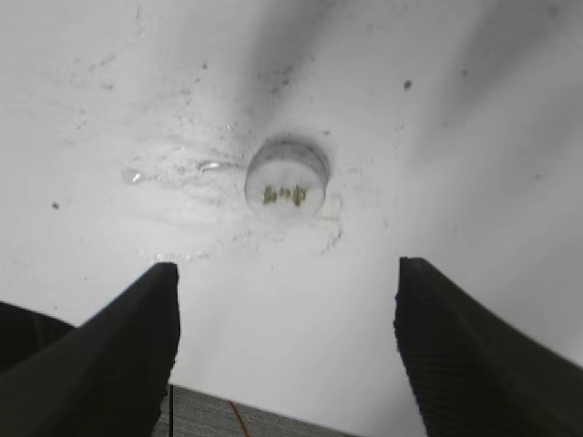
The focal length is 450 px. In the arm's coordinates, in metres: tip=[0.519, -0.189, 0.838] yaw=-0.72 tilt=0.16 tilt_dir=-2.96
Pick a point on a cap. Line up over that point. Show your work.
Cap: pixel (286, 179)
Where the gripper would land: (299, 206)
Error right in the picture ≈ -0.005 m
Error up in the picture ≈ 0.010 m
Picture right, in the arm's axes = (cos(yaw), sin(yaw)) = (cos(-0.72), sin(-0.72)) = (0.752, -0.659)
Picture up, in the arm's axes = (-sin(yaw), cos(yaw)) = (0.659, 0.752)
Move = error right * picture right + error up * picture up = -0.005 * (0.752, -0.659) + 0.010 * (0.659, 0.752) = (0.003, 0.011) m
New position = tip + move = (0.519, -0.189) + (0.003, 0.011) = (0.522, -0.178) m
Length of the move = sqrt(0.003^2 + 0.011^2) = 0.011 m
Already lined up (within 0.02 m)? 0.011 < 0.02, so yes
